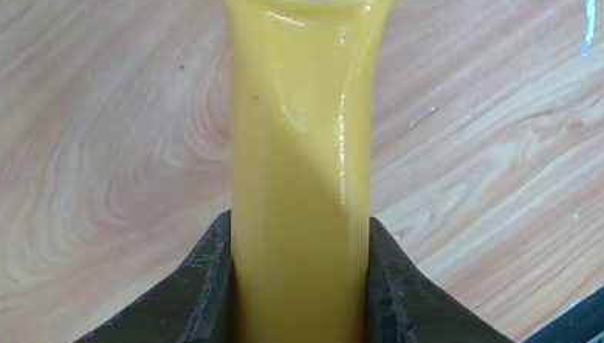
What is the distance between the point at column 381, row 261 and the point at column 404, row 16, measured point to point?
A. 0.169 m
B. 0.112 m
A
I'm trying to tell which is farther from the camera, the point at column 567, row 75 or the point at column 381, row 261.
A. the point at column 567, row 75
B. the point at column 381, row 261
A
Find the depth of the point at column 171, row 233.
A. 0.476 m
B. 0.283 m
C. 0.801 m
B
Which of the point at column 559, row 342 and the point at column 404, row 16 is at the greater distance from the camera?
A. the point at column 404, row 16
B. the point at column 559, row 342
B
